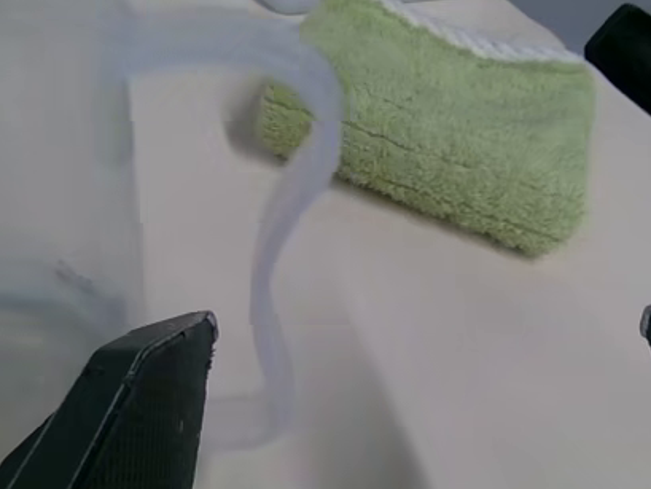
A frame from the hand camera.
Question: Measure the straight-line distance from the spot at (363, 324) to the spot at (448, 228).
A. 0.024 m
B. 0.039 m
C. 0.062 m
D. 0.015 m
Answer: C

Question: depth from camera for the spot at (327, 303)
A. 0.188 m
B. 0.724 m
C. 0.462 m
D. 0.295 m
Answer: A

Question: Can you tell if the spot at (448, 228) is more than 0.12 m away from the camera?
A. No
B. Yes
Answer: B

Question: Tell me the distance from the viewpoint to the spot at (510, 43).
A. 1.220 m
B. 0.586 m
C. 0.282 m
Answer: C

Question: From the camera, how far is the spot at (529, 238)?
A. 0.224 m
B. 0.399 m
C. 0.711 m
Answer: A

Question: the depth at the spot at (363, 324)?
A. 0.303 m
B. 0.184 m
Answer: B

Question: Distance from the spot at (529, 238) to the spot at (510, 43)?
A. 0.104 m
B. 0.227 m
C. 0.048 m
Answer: A

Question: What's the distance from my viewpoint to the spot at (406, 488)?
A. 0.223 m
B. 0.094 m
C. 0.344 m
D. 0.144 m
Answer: D

